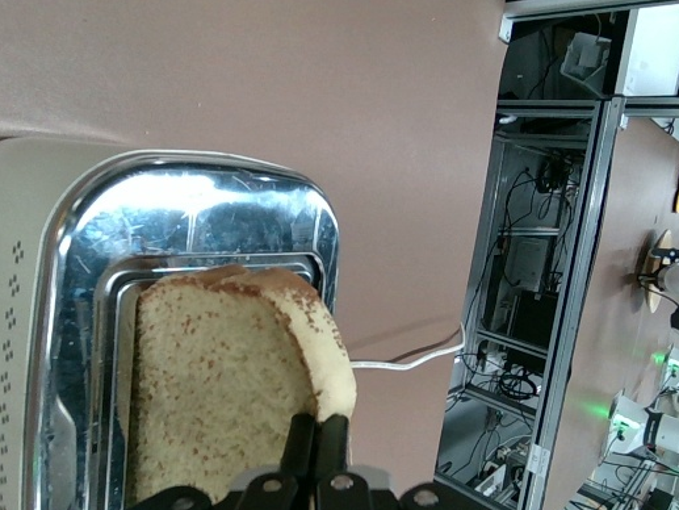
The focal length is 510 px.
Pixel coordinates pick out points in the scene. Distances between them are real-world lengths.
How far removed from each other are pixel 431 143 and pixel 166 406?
1.693ft

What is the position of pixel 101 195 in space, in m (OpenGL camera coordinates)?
(-0.086, 0.022, -0.186)

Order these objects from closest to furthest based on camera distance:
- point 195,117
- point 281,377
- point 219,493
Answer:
point 281,377 < point 219,493 < point 195,117

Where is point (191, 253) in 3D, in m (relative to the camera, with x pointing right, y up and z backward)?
(-0.062, 0.001, -0.214)

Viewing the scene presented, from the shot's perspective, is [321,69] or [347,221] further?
[347,221]

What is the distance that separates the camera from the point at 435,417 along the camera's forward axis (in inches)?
30.98

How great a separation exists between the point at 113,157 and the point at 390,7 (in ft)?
1.419

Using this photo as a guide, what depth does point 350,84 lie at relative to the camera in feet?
1.694

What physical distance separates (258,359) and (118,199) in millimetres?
81

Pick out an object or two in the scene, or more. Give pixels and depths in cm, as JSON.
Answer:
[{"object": "brown bread slice", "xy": [218, 373], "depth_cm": 18.0}, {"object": "toaster", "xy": [8, 281], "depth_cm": 20.2}]

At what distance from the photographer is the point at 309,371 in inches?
6.04

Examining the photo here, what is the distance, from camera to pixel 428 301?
2.317 feet

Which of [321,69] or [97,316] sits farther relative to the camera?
[321,69]

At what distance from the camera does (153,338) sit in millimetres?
199

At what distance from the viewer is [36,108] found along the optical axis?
0.322 metres

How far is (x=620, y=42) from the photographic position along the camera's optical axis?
1.209 meters

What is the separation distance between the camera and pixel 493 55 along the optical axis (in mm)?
705

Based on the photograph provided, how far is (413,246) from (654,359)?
208.6 cm
